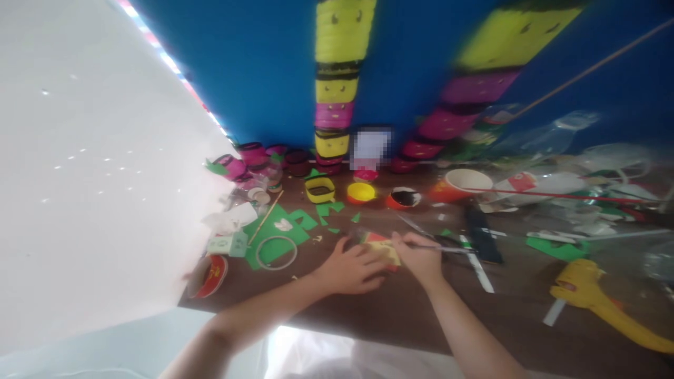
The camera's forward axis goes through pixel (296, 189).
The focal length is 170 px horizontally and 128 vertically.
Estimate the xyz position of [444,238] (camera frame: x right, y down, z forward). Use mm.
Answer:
(303, 134, 343)

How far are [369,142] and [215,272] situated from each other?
498 mm

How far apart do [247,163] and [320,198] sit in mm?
210

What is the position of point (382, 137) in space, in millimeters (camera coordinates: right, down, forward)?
(204, -163, 399)

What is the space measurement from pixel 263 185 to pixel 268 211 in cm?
9.8

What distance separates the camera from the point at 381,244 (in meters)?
0.34

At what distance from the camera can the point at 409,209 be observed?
0.39 m

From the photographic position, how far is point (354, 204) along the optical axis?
41.4 centimetres

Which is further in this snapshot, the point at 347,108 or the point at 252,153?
the point at 252,153

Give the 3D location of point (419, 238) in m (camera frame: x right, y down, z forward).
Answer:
(0.217, 0.117, 0.297)

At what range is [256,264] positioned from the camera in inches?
14.03

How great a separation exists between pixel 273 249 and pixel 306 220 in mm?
112

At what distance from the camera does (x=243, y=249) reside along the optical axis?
370mm

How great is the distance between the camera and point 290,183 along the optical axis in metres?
0.48

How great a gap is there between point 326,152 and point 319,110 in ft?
0.34

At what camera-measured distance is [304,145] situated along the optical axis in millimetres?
424

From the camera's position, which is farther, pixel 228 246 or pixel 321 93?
pixel 228 246

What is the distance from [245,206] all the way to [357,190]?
27.1 cm

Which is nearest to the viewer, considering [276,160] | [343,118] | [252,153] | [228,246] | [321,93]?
[321,93]

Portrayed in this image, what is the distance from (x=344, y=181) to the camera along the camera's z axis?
1.463 ft

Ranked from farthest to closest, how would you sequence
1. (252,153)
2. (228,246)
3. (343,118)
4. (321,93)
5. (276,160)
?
(276,160)
(252,153)
(228,246)
(343,118)
(321,93)

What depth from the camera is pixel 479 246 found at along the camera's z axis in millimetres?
321
